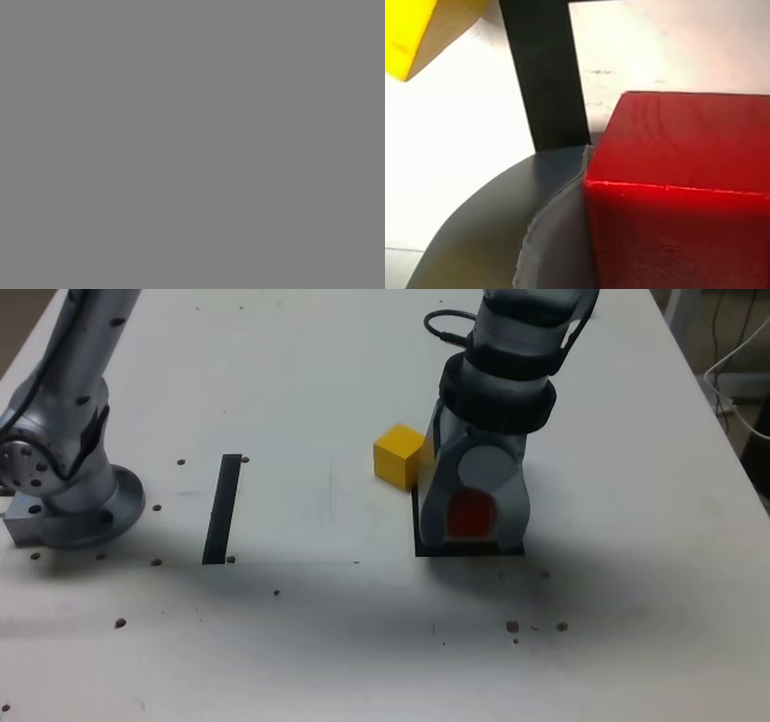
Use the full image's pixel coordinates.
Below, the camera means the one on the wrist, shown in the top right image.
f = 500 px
Question: Find the depth of the point at column 763, row 66. Answer in a sentence.
Answer: The distance between the lens and the point at column 763, row 66 is 12.3 centimetres.

Question: Quick one: the red cube at column 685, row 198 nearer the lens than the point at column 584, row 25? (Y/N)
Answer: Y.

Question: nearer the camera? the point at column 529, row 255 or the point at column 757, row 133
Answer in a sentence.
Answer: Between the point at column 529, row 255 and the point at column 757, row 133, the one that comes first in depth is the point at column 529, row 255.

Question: Depth reading at the point at column 405, row 25? Answer in a sentence.
Answer: The estimated depth of the point at column 405, row 25 from the camera is 9.4 centimetres.

Question: How far is the red cube at column 685, row 198 from the point at column 529, row 255? Answer in a sentence.
Answer: From the red cube at column 685, row 198 to the point at column 529, row 255 it is 3.3 centimetres.

